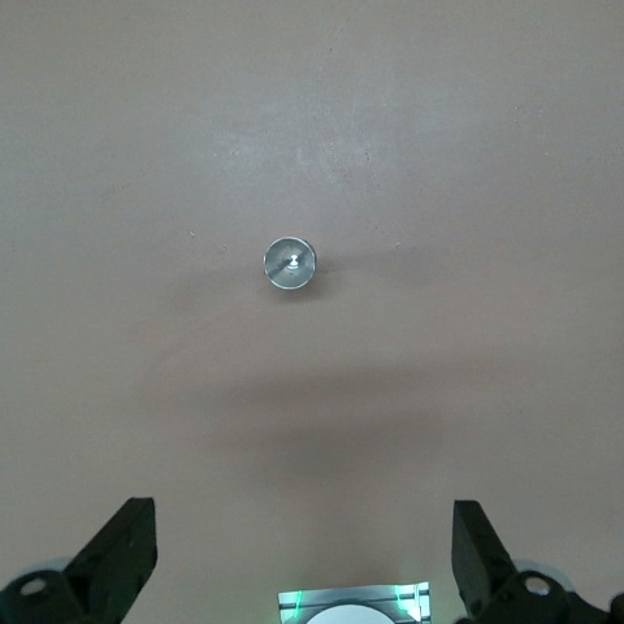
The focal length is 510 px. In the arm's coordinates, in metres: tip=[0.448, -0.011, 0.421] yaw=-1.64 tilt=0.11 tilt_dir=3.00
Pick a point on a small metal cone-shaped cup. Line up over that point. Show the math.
Small metal cone-shaped cup: pixel (289, 259)
Spot straight below the gripper: (332, 299)
Offset right in the image ≈ -0.036 m
Offset up in the image ≈ 0.056 m
Image right, in the arm's axes = (cos(yaw), sin(yaw)) = (cos(-1.64), sin(-1.64)) = (-0.069, -0.998)
Image up, in the arm's axes = (-sin(yaw), cos(yaw)) = (0.998, -0.069)
Move = offset right × image right + offset up × image up = -0.036 × (-0.069, -0.998) + 0.056 × (0.998, -0.069) = (0.058, 0.032) m
Goal = tip + move = (0.448, -0.011) + (0.058, 0.032) = (0.506, 0.021) m
Distance to move = √(0.058² + 0.032²) = 0.066 m
Lined up to begin with (within 0.02 m)? 0.066 ≥ 0.02, so no
